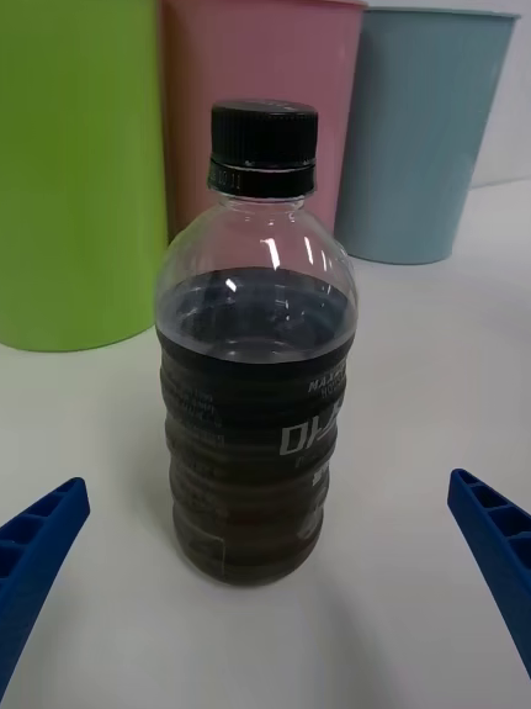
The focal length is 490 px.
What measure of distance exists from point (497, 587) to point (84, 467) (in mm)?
206

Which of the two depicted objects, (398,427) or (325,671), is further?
(398,427)

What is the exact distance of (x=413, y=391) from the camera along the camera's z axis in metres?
0.318

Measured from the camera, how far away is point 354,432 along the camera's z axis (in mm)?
282

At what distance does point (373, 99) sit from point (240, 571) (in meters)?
0.404

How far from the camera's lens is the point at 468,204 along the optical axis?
0.693 m

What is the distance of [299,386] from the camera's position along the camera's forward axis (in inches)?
5.74

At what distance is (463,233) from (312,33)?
35.1 cm

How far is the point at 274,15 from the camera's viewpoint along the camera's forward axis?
0.301 meters

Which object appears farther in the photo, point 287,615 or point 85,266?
point 85,266

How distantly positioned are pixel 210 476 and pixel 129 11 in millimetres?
258

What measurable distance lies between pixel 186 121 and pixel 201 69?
0.038m

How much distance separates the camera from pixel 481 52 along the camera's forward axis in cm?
39.5

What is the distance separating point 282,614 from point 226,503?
2.20 inches

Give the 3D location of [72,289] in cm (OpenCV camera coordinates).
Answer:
(-12.9, -4.3, 32.3)

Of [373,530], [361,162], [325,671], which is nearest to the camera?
[325,671]

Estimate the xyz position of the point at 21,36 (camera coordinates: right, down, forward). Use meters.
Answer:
(-0.122, -0.159, 0.241)

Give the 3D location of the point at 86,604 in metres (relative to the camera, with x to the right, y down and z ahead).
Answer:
(-0.071, 0.099, 0.193)

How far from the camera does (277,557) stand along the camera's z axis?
0.195 m

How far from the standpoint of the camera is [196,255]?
0.142 m

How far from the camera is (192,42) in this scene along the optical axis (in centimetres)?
32.0

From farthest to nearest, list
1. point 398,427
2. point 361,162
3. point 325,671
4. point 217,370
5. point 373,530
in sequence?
point 361,162
point 398,427
point 373,530
point 325,671
point 217,370

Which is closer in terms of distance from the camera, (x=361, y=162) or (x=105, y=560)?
(x=105, y=560)
